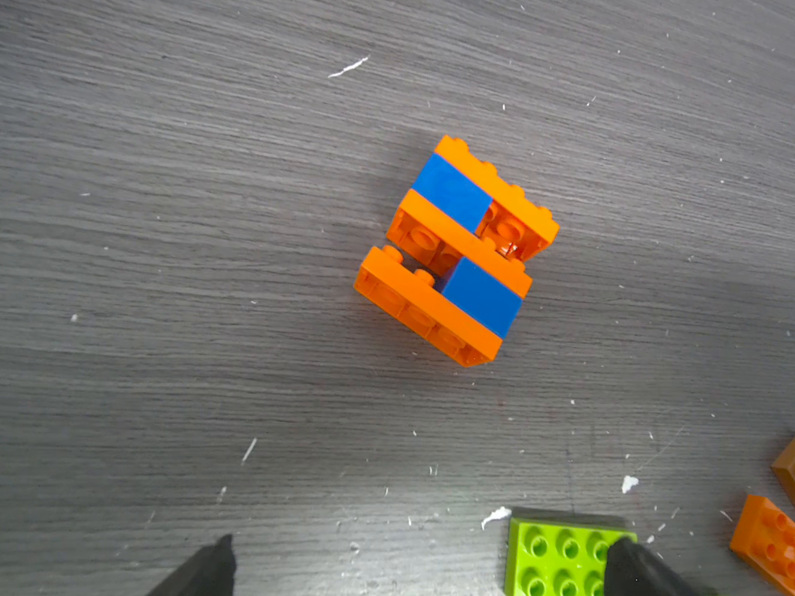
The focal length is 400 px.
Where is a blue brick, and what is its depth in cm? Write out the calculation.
Location: (445, 186)
Edges: (422, 169), (483, 216)
Span in the image = sqrt((483 - 422)^2 + (216 - 169)^2) = 77 px
Actual span ≈ 3.1 cm
Depth = focal length * actual span / span in the image = 400 * 3.1 / 77 = 16.1 cm
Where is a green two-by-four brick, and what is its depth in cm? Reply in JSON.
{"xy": [556, 554], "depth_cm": 18.1}
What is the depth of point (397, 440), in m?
0.179
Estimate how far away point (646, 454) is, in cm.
21.2
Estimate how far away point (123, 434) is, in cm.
15.2
